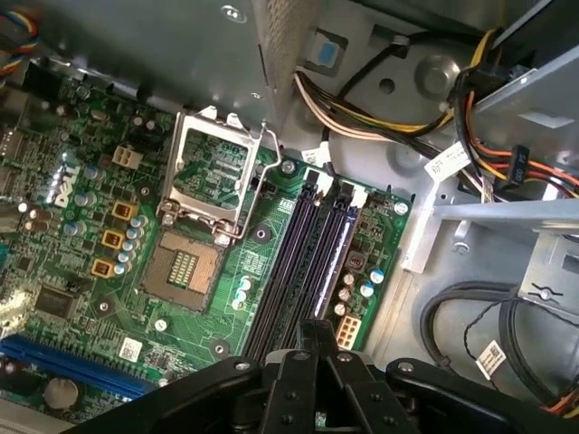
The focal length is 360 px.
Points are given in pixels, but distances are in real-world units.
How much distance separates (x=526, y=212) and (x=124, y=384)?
0.225 metres

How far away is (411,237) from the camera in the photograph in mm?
226

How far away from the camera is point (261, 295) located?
21.1 cm

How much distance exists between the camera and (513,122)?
17.1 centimetres

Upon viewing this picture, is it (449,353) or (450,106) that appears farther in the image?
(449,353)

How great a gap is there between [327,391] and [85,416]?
18.7 centimetres

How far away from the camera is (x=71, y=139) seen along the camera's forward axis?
0.209 metres

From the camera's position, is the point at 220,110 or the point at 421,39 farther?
the point at 421,39

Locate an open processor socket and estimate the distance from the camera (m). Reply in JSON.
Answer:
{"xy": [211, 172], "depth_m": 0.216}

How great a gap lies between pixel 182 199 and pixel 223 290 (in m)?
0.060

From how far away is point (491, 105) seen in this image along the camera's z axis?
0.535ft

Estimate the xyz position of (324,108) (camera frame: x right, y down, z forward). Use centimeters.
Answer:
(2.0, -6.5, 20.5)

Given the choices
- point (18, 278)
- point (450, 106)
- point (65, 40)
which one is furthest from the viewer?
point (18, 278)

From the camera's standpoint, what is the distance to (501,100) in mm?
156

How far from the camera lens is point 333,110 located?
210 mm

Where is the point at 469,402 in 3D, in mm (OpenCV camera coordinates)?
(46, 46, 90)

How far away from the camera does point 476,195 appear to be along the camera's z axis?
0.717 ft

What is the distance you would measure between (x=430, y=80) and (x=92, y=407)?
0.964 feet

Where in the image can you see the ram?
(338, 237)
